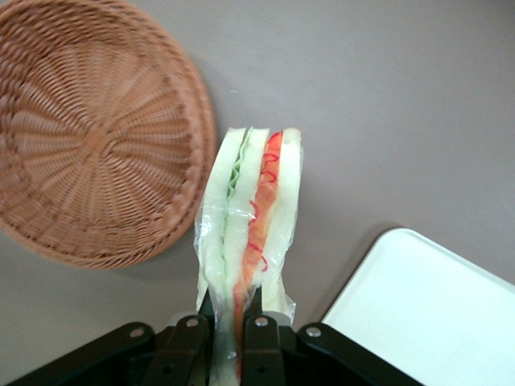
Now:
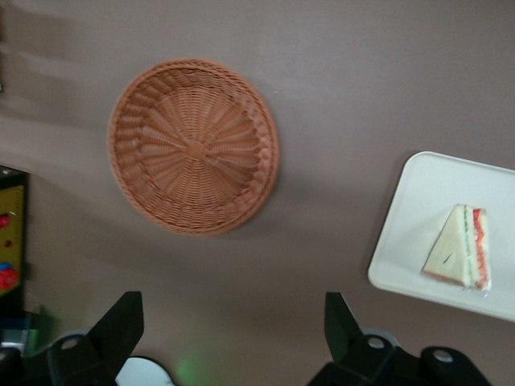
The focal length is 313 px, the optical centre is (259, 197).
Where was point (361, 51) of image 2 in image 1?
[363, 71]
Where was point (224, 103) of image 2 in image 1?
[152, 82]
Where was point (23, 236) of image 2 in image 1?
out of view
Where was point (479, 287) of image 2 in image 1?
out of view
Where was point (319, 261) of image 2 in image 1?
hidden
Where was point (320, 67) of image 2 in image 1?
[303, 77]
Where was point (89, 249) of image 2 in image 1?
out of view
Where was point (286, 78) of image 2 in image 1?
[252, 76]
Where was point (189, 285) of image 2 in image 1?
[49, 322]
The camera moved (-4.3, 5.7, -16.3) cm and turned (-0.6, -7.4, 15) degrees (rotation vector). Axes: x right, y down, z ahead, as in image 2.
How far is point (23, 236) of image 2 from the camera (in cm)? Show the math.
In image 1: out of view, so can't triangulate
Depth ≈ 65.0 cm
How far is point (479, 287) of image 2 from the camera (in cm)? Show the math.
In image 1: out of view, so can't triangulate
Depth ≈ 47.3 cm
